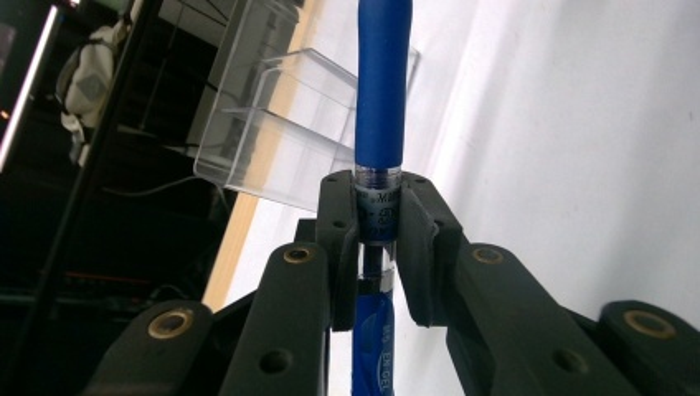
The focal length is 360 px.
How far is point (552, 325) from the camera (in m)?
0.054
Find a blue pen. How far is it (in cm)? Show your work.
Position in the image: (370, 150)
Opposite edges: (357, 197), (398, 198)
Size in pixels = sqrt((398 - 357)**2 + (198 - 197)**2) = 41 px
Actual size ~ 1.1 cm
Depth = focal length * actual size / size in pixels = 360 * 1.1 / 41 = 9.7 cm
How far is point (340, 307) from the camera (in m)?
0.078
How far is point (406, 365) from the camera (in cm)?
19.4
